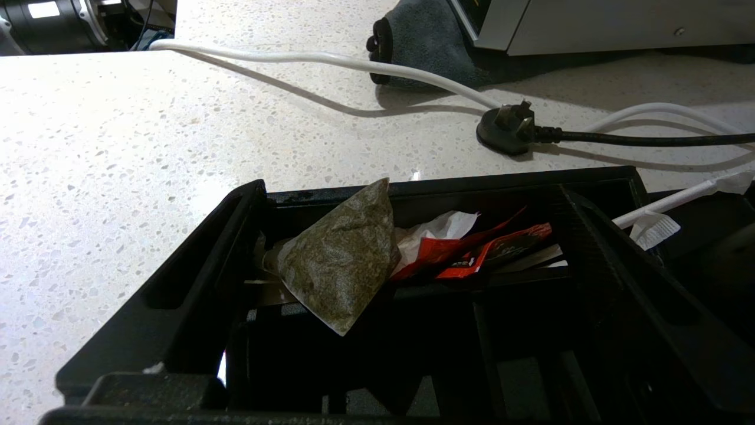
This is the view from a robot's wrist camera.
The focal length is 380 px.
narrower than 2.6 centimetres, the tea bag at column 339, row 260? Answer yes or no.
No

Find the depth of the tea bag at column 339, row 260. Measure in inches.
4.6 inches

